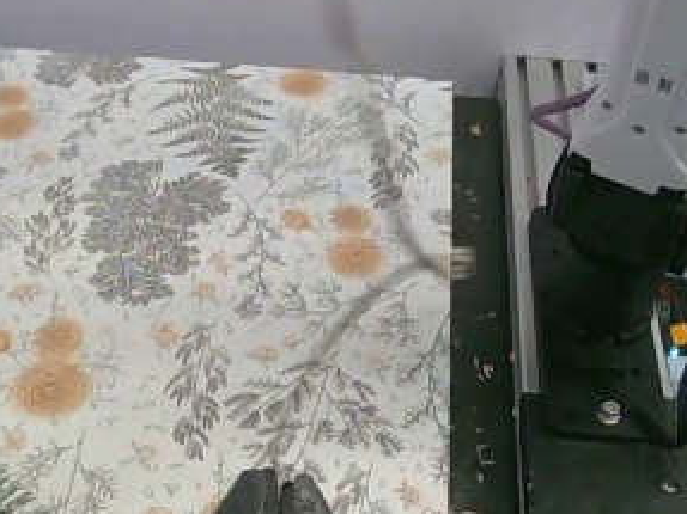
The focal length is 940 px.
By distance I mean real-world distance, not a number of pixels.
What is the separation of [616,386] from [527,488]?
89 mm

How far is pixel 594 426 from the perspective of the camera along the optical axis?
529 millimetres

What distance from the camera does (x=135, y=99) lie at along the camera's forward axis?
2.520 ft

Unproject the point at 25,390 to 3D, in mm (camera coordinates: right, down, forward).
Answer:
(-188, 79, 535)

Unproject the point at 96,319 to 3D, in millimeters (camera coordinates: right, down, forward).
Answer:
(-156, 39, 582)

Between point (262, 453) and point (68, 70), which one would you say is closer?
point (262, 453)

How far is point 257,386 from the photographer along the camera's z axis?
1.800ft

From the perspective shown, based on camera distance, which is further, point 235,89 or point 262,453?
point 235,89

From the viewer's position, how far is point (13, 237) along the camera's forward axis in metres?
0.636

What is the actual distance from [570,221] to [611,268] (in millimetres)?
44

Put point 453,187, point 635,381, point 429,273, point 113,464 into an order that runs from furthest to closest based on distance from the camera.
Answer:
point 453,187
point 429,273
point 635,381
point 113,464

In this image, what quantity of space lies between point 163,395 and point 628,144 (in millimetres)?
286

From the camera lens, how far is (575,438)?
1.735ft

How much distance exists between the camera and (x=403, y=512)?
19.26 inches

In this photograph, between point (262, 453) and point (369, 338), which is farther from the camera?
point (369, 338)

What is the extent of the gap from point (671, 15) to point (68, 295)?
0.385 meters

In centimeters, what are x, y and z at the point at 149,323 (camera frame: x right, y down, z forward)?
(-12.2, 4.3, 58.2)

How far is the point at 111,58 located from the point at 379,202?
289 mm

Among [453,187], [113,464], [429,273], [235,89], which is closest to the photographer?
[113,464]

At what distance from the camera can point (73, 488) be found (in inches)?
19.15

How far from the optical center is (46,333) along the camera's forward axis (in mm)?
570

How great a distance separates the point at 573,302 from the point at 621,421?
0.260 ft

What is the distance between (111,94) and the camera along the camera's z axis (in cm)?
77.2
